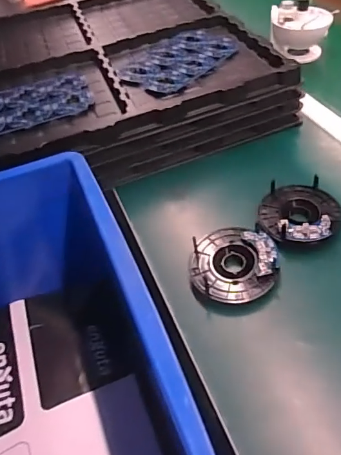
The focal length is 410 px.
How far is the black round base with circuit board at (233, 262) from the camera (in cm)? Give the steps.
Opposite edges: (189, 266), (279, 266)
Real size ≈ 10.4 cm
Size in pixels = 279 - 189 = 90 px
Depth = focal length · real size / size in pixels = 410 · 10.4 / 90 = 47.4 cm
